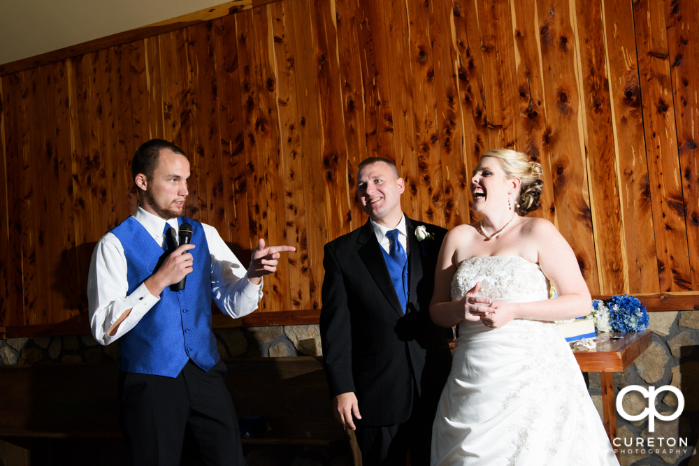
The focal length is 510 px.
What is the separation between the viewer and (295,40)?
3.56 meters

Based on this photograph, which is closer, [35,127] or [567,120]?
[567,120]

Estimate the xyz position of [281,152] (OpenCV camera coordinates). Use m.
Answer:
(-0.48, -0.57, 3.57)

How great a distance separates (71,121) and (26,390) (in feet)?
7.00

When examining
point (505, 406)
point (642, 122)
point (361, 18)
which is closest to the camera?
point (505, 406)

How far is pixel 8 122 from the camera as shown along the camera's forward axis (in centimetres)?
431

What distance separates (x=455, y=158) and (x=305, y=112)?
3.61 ft

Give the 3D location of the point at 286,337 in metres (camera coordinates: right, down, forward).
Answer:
(-0.44, 0.72, 3.49)

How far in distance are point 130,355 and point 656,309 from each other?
2660mm

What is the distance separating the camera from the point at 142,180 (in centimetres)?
235

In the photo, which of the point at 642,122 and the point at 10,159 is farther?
the point at 10,159

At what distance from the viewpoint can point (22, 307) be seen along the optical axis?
412 cm

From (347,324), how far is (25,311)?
3.31 m

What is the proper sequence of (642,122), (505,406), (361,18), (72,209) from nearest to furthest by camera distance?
(505,406)
(642,122)
(361,18)
(72,209)

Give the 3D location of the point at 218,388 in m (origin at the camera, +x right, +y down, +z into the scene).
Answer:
(-0.58, 0.69, 2.24)

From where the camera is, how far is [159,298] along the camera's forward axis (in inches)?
83.7

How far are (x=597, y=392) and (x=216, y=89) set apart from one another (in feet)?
10.6

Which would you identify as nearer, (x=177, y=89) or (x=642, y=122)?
(x=642, y=122)

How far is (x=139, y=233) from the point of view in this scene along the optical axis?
7.43ft

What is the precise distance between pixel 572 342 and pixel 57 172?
3.98 meters

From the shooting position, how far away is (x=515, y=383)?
1.78 meters

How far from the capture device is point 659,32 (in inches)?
111

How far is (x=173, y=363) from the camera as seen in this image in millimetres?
2107
